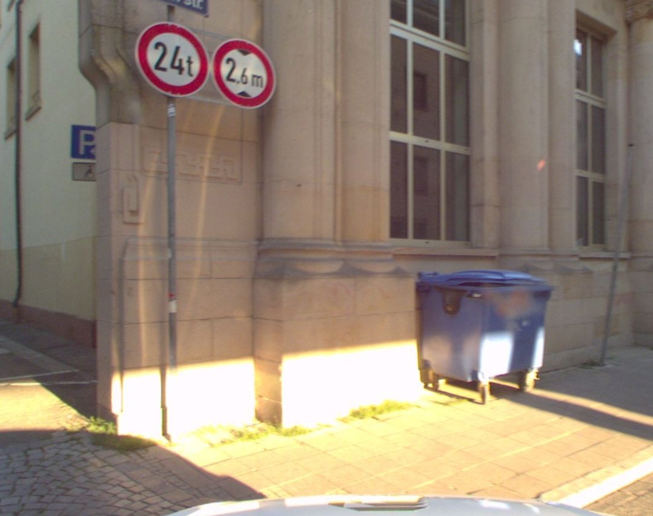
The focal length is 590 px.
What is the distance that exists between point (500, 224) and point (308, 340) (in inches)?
150

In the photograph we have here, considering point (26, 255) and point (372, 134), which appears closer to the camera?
point (372, 134)

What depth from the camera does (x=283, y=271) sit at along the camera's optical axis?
5.28 meters

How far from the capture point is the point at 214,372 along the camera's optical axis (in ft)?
17.2

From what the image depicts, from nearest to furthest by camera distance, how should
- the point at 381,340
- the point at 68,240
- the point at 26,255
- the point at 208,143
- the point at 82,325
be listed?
the point at 208,143, the point at 381,340, the point at 82,325, the point at 68,240, the point at 26,255

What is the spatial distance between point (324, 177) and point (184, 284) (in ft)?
5.21

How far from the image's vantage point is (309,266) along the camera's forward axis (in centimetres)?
532

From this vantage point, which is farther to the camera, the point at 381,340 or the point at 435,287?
the point at 435,287

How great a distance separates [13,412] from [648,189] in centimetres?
978

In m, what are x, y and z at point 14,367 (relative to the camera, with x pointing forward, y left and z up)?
(8.20, 4.15, -1.46)

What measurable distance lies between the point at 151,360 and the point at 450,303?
306cm

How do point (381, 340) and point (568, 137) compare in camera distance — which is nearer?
point (381, 340)

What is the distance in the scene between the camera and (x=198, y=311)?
204 inches

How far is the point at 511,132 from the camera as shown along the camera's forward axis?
25.1 ft

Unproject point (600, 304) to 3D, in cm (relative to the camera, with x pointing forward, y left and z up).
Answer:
(909, -440, -74)

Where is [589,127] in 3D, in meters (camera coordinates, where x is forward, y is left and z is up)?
(9.75, -4.50, 2.19)

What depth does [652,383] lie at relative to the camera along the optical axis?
699 cm

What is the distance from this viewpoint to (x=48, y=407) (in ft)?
19.9

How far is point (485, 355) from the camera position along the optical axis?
5.95 meters

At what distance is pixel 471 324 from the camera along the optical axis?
6020 mm

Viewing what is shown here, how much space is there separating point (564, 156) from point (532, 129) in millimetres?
781

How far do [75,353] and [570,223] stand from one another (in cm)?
761

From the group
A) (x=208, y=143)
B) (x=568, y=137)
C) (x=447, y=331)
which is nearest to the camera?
(x=208, y=143)
